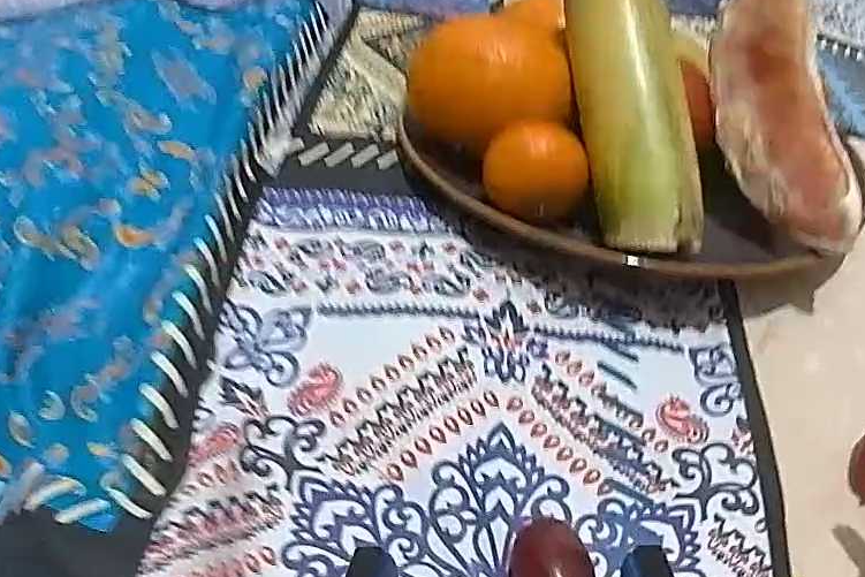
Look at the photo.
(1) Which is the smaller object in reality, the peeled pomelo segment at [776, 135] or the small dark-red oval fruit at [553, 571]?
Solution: the small dark-red oval fruit
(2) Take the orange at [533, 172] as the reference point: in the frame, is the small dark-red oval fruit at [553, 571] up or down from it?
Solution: down
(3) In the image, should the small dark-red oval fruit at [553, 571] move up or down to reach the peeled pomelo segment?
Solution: up
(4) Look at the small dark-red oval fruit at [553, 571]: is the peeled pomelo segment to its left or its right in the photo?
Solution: right
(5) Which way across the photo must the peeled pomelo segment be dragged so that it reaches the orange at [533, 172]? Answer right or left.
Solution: left
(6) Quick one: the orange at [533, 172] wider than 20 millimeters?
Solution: yes
